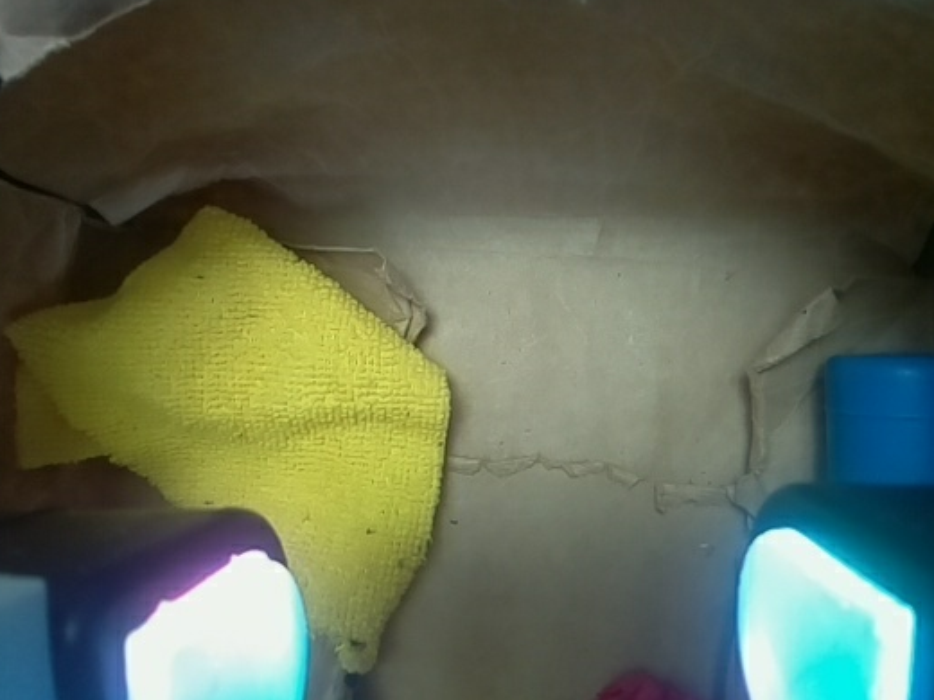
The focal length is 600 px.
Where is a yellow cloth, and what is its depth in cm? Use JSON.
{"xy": [252, 393], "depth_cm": 12.9}
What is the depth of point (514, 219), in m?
0.148
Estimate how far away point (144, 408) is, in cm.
13.0
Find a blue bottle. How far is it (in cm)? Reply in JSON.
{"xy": [895, 419], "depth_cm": 11.8}
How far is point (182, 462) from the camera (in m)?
0.134
